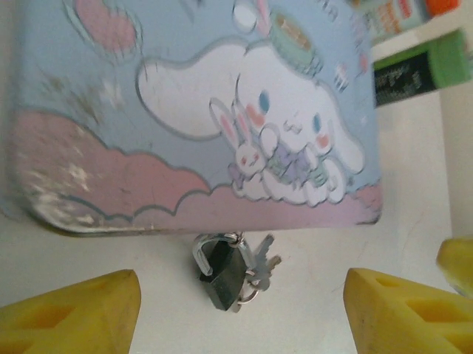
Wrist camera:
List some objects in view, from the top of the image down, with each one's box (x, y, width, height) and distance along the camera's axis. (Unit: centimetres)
blue cartoon tin box: [9, 0, 373, 232]; 7.8 cm
silver key: [247, 235, 35, 56]; 18.9 cm
yellow object: [437, 239, 36, 59]; 16.1 cm
black padlock: [200, 241, 47, 70]; 15.4 cm

